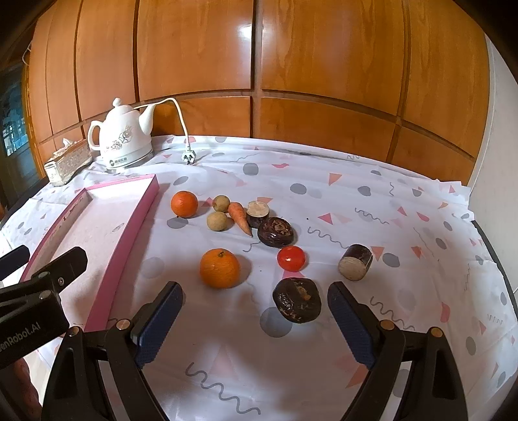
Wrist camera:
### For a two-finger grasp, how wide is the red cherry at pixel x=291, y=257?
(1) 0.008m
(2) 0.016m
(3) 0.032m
3

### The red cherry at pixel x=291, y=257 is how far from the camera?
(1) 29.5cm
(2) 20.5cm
2

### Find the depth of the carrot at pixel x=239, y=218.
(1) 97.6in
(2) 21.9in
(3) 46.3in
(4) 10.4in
4

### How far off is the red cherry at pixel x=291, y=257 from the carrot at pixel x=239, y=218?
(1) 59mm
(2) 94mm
2

